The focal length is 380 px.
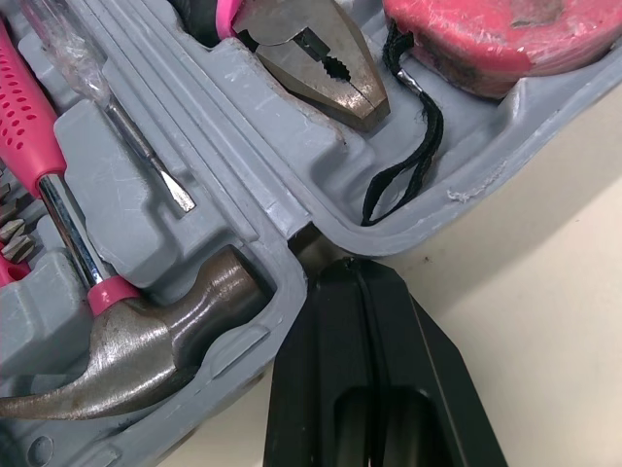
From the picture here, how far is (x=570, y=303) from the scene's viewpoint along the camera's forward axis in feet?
0.295

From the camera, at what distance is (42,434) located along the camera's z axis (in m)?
0.106

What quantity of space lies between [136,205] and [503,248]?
0.328 ft

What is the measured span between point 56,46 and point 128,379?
12.4cm

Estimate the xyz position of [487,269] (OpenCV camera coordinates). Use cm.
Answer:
(4.4, 0.9, 9.6)

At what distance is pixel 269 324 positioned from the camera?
0.087 metres

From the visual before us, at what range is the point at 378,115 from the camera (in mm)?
101

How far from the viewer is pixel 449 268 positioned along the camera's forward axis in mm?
98

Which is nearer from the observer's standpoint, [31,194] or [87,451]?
[87,451]

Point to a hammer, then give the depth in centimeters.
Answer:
(146, 341), 9.5 centimeters

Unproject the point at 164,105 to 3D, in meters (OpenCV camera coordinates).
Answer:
(-0.044, -0.039, 0.113)

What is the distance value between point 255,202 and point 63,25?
11.5 cm

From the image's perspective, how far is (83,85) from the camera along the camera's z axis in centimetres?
12.8

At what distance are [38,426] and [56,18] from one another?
0.142 m

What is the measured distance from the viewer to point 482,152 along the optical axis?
0.087 metres

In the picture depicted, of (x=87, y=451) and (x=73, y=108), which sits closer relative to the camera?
(x=87, y=451)

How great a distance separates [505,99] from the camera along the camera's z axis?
91 millimetres

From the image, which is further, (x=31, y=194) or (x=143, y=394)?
(x=31, y=194)
